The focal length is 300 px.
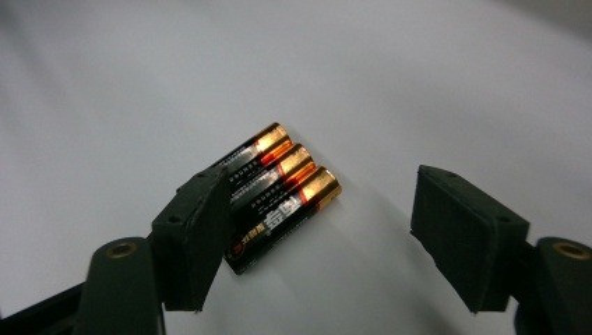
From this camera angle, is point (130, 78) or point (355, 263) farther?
point (130, 78)

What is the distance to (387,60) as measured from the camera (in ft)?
0.515

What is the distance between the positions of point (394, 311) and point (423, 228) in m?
0.033

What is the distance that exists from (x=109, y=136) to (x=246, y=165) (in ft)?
0.252

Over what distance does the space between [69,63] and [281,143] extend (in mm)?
143

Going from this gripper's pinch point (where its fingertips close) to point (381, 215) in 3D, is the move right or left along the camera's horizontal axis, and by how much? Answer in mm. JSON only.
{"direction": "right", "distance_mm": 25}

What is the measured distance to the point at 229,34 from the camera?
0.577ft

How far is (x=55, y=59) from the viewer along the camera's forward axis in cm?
17.6

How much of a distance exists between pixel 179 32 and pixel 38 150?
3.81 inches

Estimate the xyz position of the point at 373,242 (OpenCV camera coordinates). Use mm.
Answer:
(29, 28, 113)

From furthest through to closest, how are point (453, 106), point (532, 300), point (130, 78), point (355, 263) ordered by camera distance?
point (130, 78) > point (453, 106) > point (355, 263) > point (532, 300)

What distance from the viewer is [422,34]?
165 mm

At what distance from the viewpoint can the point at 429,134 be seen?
13.3cm

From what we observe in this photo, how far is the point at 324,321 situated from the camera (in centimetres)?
10.2

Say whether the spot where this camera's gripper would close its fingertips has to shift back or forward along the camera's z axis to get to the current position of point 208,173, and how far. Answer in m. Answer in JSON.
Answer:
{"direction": "back", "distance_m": 0.026}

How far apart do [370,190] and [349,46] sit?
0.085 meters

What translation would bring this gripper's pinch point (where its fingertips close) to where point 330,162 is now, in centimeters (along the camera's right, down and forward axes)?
(0.6, -0.8, 1.8)

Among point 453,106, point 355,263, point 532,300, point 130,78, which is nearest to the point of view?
point 532,300

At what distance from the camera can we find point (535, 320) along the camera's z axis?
59 millimetres

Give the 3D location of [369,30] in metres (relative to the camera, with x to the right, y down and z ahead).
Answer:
(0.041, -0.077, 0.169)

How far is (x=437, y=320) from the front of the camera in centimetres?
9.9

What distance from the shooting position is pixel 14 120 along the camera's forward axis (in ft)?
0.508

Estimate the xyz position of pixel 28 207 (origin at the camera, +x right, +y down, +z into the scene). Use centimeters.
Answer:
(-11.5, 1.7, 13.0)

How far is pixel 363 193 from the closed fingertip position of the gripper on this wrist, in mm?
22

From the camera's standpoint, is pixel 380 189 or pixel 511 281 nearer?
pixel 511 281

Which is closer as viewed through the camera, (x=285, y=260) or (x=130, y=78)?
(x=285, y=260)

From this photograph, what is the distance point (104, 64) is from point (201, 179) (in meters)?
0.136
